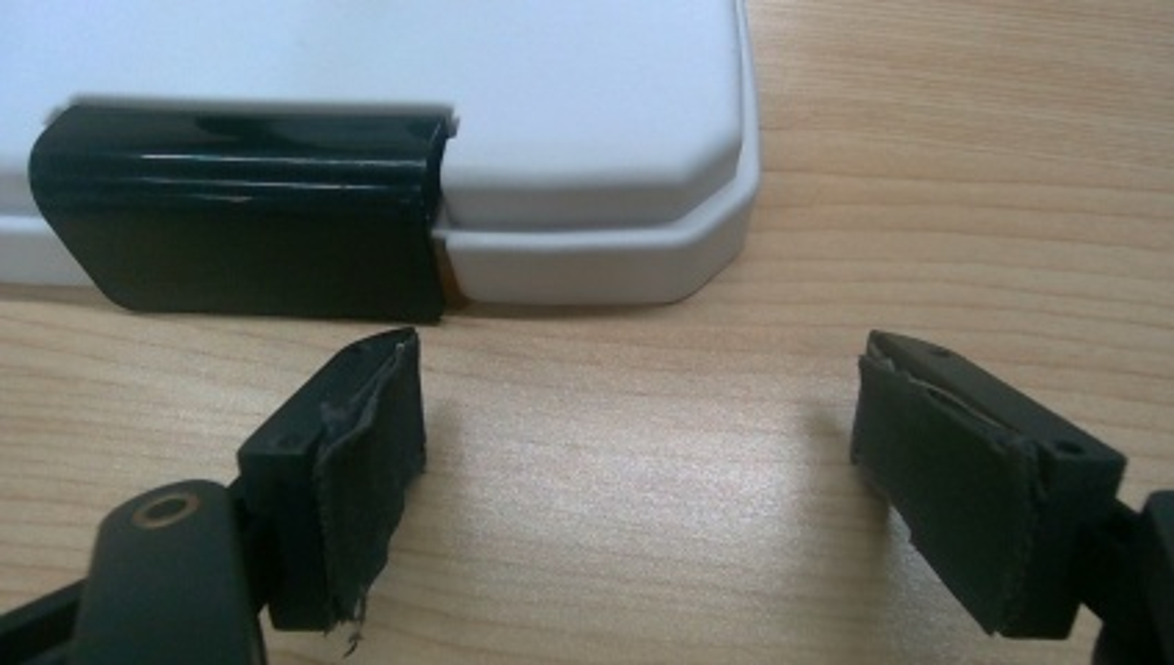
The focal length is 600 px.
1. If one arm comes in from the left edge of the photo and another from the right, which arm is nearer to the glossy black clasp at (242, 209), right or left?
left
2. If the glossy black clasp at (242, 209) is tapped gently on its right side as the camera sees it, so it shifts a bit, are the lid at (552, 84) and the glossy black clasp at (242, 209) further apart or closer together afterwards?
further apart
